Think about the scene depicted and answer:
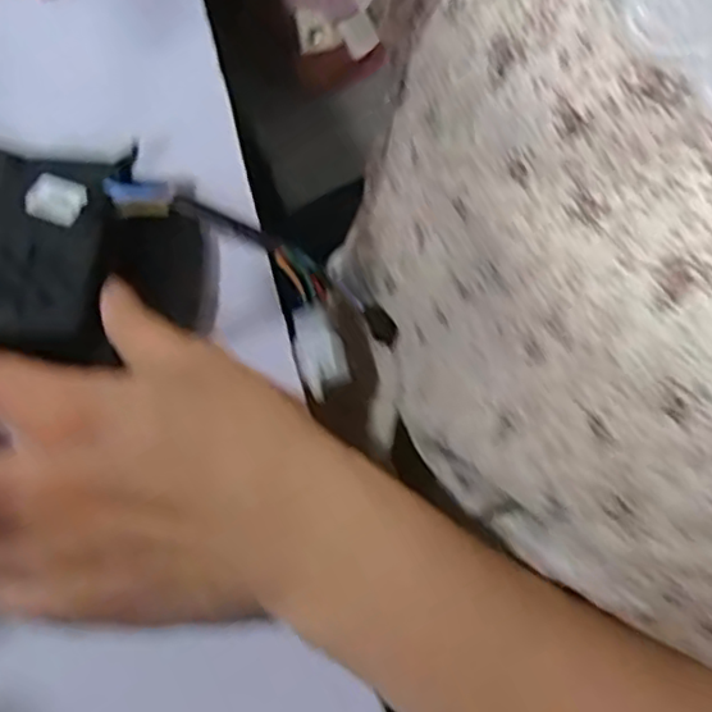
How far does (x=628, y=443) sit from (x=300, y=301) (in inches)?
6.63

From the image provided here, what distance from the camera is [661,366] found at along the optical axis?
17.0cm

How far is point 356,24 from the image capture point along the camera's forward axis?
756mm

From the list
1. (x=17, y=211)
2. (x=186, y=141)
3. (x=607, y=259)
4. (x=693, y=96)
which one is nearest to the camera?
(x=693, y=96)

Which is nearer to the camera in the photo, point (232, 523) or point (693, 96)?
point (693, 96)

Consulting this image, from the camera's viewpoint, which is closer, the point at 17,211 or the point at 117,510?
the point at 117,510

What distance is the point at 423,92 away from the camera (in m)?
0.227

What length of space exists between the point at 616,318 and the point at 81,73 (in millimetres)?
305

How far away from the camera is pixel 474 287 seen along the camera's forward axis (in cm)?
23.2

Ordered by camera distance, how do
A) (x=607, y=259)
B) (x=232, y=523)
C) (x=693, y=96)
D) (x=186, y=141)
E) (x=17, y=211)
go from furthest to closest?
(x=186, y=141) → (x=17, y=211) → (x=232, y=523) → (x=607, y=259) → (x=693, y=96)

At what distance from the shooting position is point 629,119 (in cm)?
17.1

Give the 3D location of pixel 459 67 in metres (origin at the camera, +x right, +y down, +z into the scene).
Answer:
(0.028, -0.079, 0.210)

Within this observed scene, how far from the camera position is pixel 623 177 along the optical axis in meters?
0.181

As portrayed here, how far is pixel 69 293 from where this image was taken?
282mm

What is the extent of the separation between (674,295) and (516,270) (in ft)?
0.147

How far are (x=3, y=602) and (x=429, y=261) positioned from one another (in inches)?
6.93

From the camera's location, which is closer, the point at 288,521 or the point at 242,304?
the point at 288,521

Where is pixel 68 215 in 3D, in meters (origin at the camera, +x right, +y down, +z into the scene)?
(-0.113, -0.055, 0.296)

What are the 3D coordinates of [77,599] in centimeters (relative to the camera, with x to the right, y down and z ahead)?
(-8.6, 7.5, 23.4)

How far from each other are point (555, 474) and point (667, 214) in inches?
2.81

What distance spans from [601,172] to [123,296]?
0.175 meters

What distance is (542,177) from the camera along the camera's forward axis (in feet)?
0.645

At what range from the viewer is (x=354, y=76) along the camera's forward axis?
0.879 m
